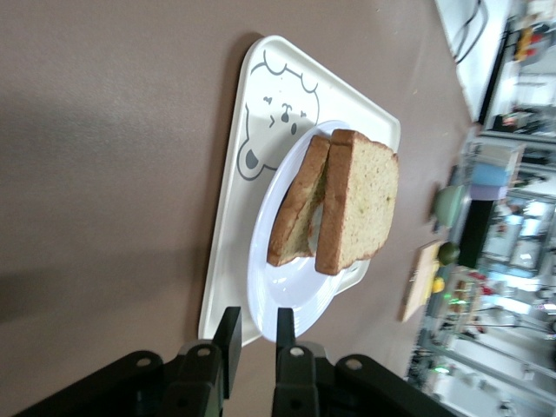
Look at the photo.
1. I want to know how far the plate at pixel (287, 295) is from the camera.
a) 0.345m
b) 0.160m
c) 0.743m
a
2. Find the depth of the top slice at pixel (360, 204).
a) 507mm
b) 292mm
b
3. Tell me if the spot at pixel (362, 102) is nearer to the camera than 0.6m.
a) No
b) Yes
b
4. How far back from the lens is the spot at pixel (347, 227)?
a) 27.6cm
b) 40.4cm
a
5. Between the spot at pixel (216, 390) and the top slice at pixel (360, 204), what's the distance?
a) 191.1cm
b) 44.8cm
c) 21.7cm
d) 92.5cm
c
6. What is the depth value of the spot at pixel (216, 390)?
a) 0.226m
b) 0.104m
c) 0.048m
b
